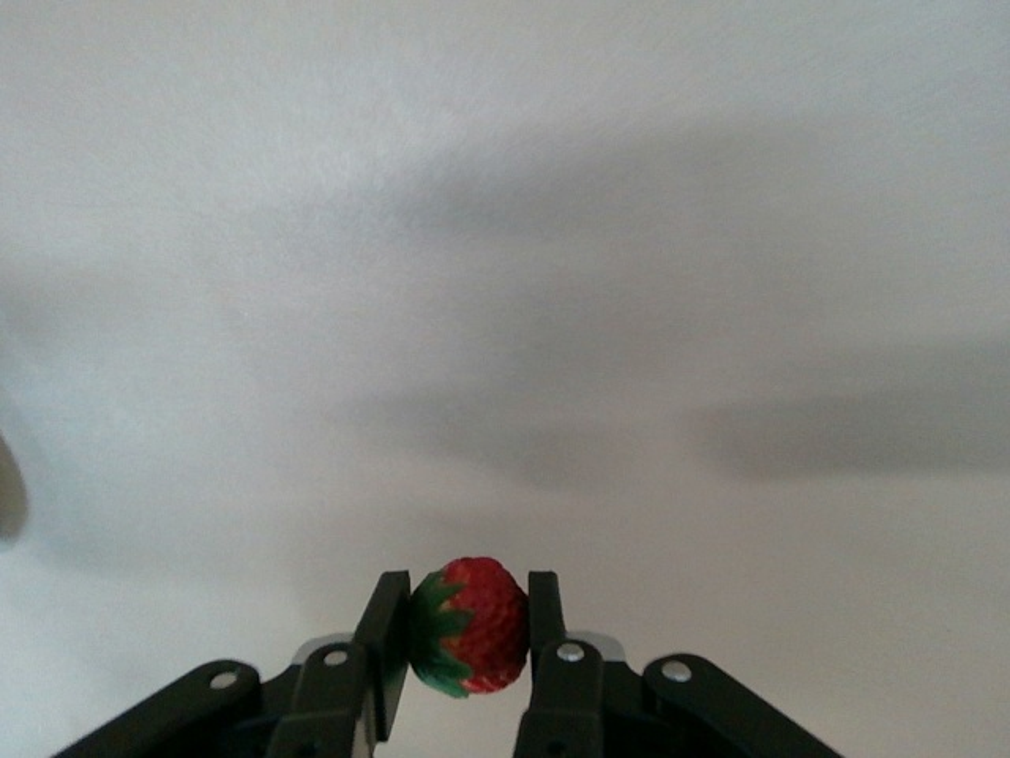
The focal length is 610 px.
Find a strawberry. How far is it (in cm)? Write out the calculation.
Position in the image: (467, 607)
Edge pixels: (469, 558), (469, 692)
Span in the image = 692 - 558 = 134 px
Real span: about 3.0 cm
Distance = focal length * real span / span in the image = 610 * 3.0 / 134 = 13.7 cm
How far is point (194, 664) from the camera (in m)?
0.420
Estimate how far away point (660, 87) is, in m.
0.192
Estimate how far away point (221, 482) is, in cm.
34.0
